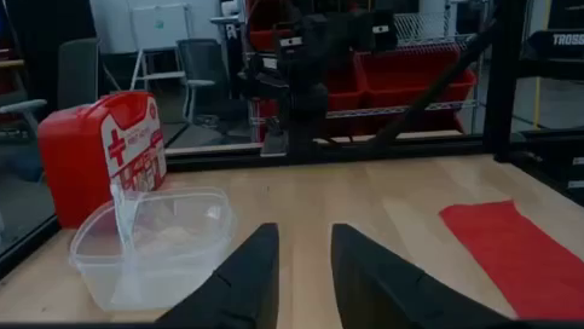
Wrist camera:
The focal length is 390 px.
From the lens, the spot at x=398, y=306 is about sixty-five millimetres away.
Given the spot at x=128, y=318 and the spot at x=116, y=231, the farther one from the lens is the spot at x=116, y=231.
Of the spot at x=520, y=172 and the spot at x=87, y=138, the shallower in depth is the spot at x=87, y=138.
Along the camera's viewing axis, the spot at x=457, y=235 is four hundred seventy-six millimetres out.
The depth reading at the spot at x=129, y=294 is three hundred seventy millimetres.
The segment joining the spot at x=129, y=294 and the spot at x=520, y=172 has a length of six hundred fourteen millimetres.
